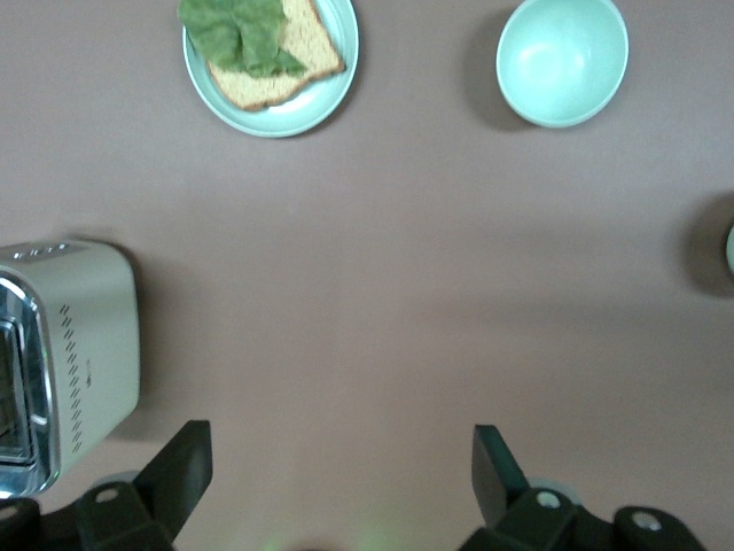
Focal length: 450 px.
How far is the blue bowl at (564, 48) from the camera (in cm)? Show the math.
Actual span ≈ 13.3 cm
Edge pixels: (497, 63), (626, 63)
Apparent span = 626 - 497 = 129 px
Distance from the camera = focal length · actual span / apparent span = 450 · 13.3 / 129 = 46.4 cm
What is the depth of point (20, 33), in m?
0.526
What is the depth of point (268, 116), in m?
0.530
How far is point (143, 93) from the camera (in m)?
0.536
